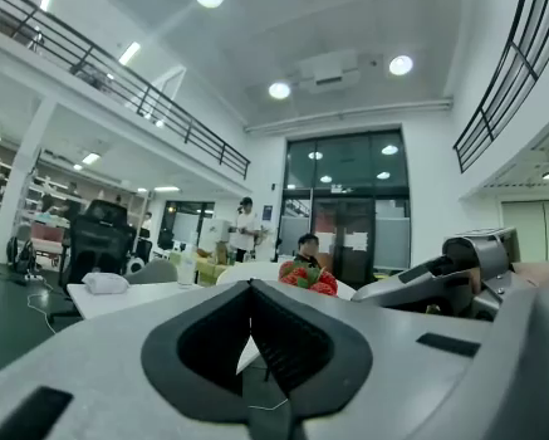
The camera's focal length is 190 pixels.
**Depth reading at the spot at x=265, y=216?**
5.85 meters

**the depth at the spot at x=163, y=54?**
3.53 meters

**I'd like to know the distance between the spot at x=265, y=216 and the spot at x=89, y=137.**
4.98 meters

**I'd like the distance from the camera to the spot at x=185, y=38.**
2.97 meters

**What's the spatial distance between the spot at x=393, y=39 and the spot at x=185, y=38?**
5.13 meters

